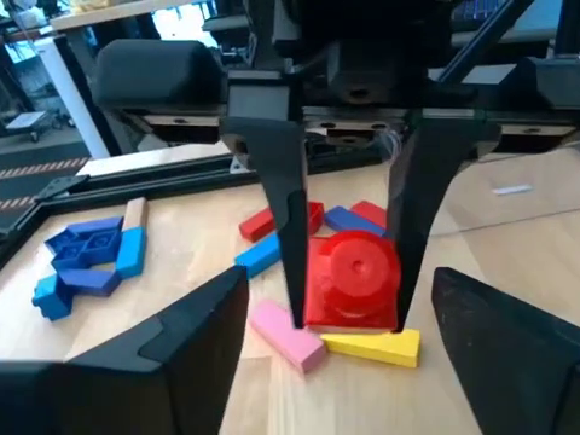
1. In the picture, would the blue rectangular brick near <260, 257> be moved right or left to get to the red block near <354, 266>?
right
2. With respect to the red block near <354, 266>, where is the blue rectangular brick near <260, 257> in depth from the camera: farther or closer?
farther
